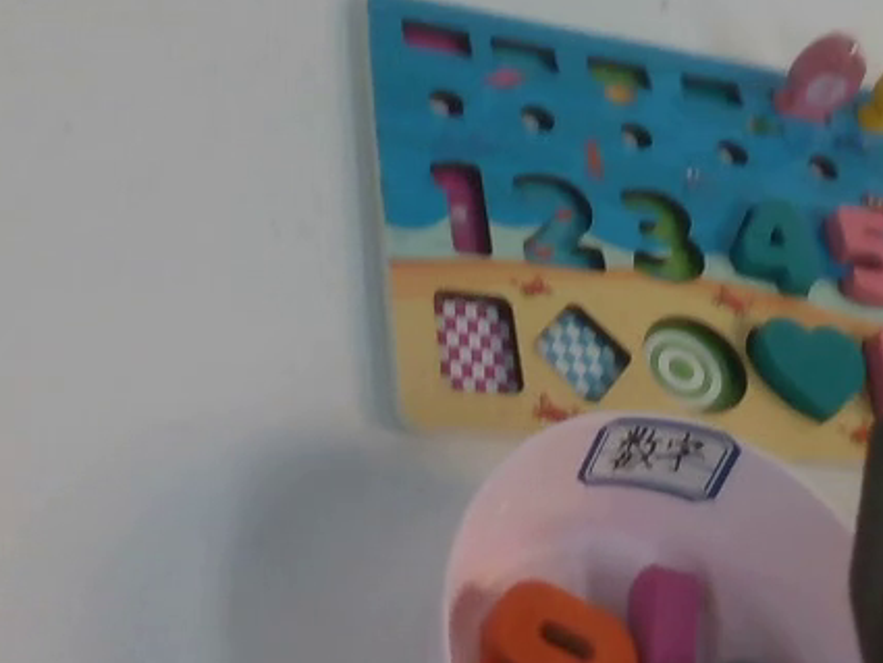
In image terms, the vertical direction the board at (628, 225) must move to reach the teal-green heart is down.
Moving the teal-green heart over to the board at (628, 225) requires a horizontal shift in the frame to the left.
